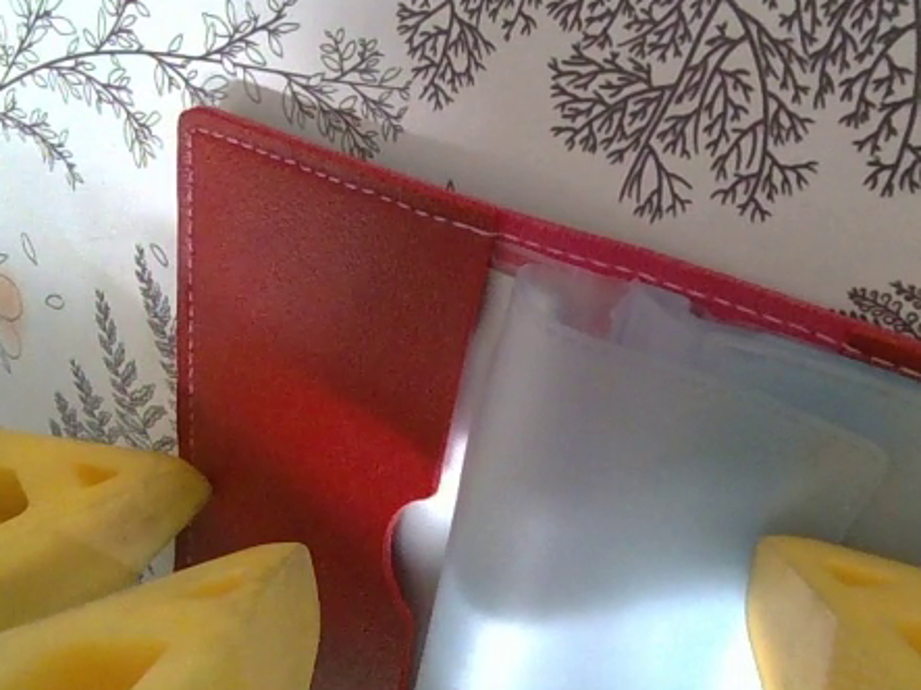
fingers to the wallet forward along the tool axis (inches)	0.3
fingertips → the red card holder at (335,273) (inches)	1.9
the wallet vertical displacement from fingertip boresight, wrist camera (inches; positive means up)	0.7
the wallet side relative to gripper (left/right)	right
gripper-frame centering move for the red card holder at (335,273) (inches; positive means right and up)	-1.1, 0.9
